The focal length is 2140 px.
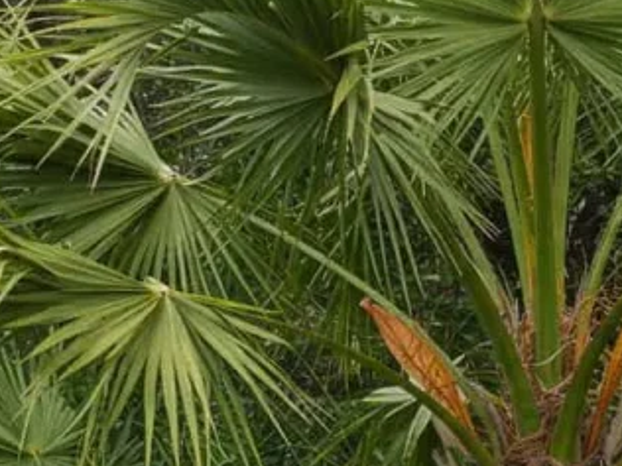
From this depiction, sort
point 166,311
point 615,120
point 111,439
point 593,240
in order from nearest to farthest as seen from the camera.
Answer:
point 166,311, point 615,120, point 111,439, point 593,240

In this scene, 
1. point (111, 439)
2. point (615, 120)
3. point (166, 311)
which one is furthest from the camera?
point (111, 439)

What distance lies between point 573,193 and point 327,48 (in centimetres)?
618

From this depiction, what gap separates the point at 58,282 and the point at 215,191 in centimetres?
79

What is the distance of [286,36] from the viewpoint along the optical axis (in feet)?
19.1

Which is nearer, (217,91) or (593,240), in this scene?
(217,91)

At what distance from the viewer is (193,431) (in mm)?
5487

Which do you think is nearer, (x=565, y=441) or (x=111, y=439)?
(x=565, y=441)

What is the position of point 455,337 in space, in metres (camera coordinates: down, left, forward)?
(0.61, -0.84, 12.52)

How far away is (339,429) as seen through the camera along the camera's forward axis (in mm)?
7664

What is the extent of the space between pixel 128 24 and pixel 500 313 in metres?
1.44

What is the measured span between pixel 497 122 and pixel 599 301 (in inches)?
29.8

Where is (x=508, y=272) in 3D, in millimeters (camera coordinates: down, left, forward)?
(276, -1379, 14933)

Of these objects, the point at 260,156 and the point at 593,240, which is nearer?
the point at 260,156

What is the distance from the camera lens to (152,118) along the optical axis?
593 inches

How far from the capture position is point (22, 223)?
6466mm

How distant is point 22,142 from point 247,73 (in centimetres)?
90

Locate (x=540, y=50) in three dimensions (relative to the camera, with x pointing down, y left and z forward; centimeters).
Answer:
(-49, -62, 575)

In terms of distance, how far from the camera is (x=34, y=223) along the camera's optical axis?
6.88 m

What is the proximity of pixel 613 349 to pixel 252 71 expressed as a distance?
144cm

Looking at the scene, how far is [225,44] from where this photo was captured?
5854 millimetres

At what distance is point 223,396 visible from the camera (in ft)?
18.7

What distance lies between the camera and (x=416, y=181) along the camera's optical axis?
6823 mm
